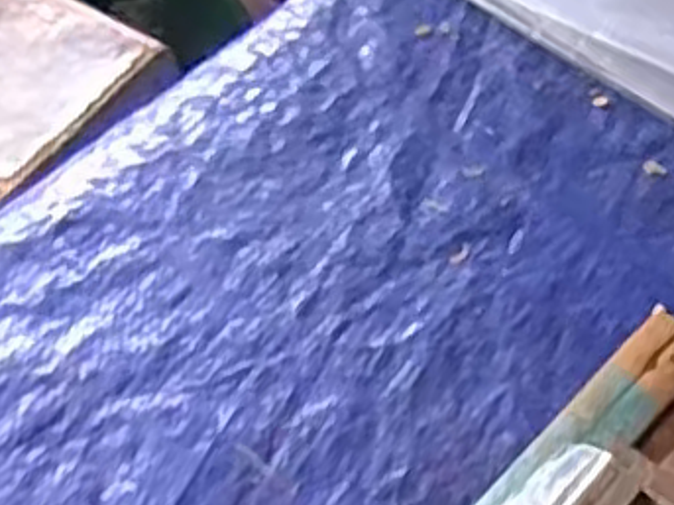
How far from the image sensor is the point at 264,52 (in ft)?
2.551

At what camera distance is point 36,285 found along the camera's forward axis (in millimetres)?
701

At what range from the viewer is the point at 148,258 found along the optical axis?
699 millimetres

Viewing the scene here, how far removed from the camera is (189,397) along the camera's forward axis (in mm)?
640

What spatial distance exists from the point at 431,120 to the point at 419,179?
4.6cm

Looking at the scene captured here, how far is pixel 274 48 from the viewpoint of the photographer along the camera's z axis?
2.557 feet

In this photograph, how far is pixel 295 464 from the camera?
60.7 cm

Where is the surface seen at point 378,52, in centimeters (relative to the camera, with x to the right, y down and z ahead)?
(2.8, -12.6, 76.5)

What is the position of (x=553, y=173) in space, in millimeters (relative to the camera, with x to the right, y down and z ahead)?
(126, -47, 688)

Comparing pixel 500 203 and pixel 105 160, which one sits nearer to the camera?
pixel 500 203

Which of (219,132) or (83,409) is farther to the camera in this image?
(219,132)

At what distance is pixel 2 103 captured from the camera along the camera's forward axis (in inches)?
38.63

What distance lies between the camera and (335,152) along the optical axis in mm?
723

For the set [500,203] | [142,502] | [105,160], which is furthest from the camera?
[105,160]

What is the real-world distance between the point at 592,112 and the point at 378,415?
0.768 ft

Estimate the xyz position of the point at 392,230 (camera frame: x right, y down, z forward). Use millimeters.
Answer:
(32, -12, 683)

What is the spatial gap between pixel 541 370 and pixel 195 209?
0.226 metres

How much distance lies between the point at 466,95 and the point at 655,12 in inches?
5.36

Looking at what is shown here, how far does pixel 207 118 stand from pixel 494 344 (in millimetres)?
236

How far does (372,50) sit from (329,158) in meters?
0.089

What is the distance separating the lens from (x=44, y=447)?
63.9 cm

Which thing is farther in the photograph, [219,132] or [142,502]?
[219,132]

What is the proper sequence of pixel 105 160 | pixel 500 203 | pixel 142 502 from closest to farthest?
pixel 142 502 → pixel 500 203 → pixel 105 160
